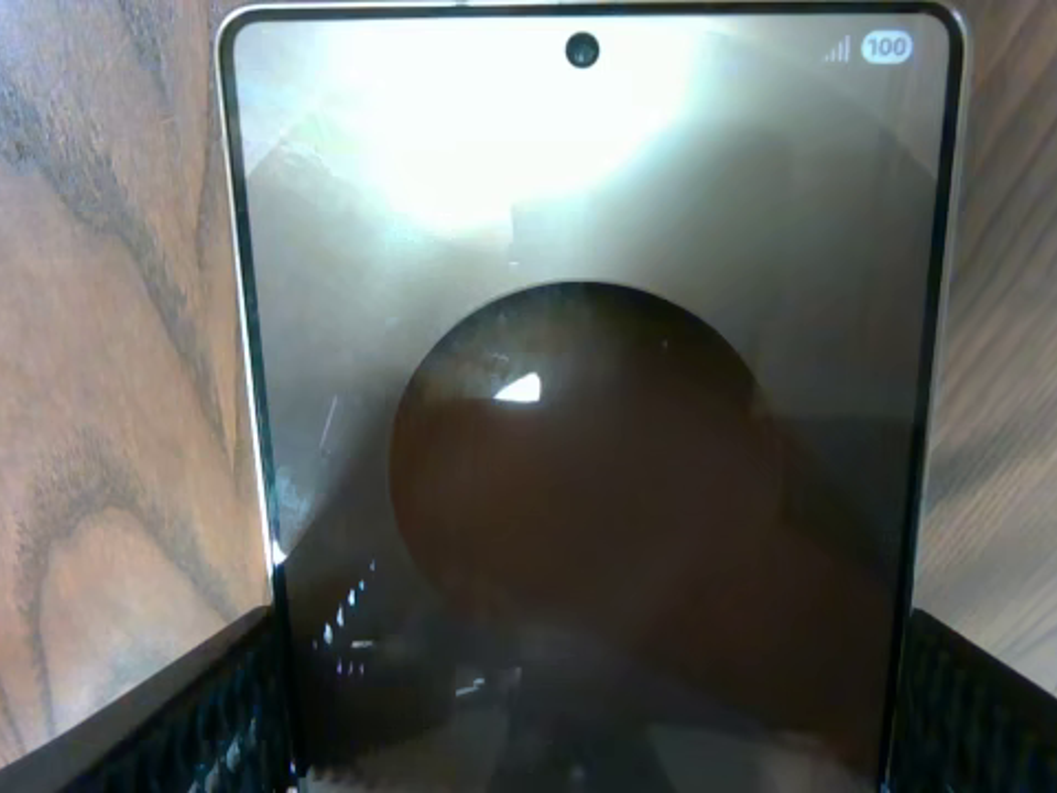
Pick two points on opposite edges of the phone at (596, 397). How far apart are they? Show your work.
Real span ≈ 7.9 cm
Edges: (252, 397), (930, 397)
Apparent span = 930 - 252 = 678 px
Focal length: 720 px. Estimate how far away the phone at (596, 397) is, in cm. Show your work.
Distance from the camera = focal length * real span / apparent span = 720 * 7.9 / 678 = 8.4 cm
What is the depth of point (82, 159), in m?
0.156
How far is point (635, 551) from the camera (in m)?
0.087
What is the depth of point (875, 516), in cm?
8.6
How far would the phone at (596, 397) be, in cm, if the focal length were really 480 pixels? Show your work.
Distance from the camera = focal length * real span / apparent span = 480 * 7.9 / 678 = 5.6 cm
